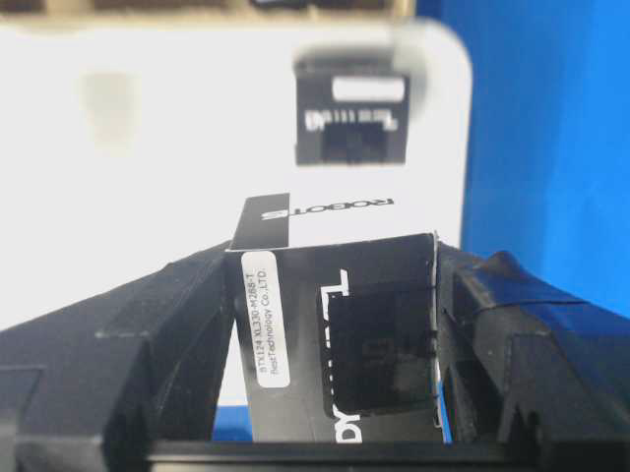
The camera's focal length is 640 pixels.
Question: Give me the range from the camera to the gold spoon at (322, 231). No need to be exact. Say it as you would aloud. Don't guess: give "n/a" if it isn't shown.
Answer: n/a

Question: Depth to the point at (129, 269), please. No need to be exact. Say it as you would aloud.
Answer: fifteen inches

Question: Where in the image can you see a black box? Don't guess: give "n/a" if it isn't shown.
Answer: (340, 324)

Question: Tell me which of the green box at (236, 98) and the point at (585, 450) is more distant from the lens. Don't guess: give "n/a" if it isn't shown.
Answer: n/a

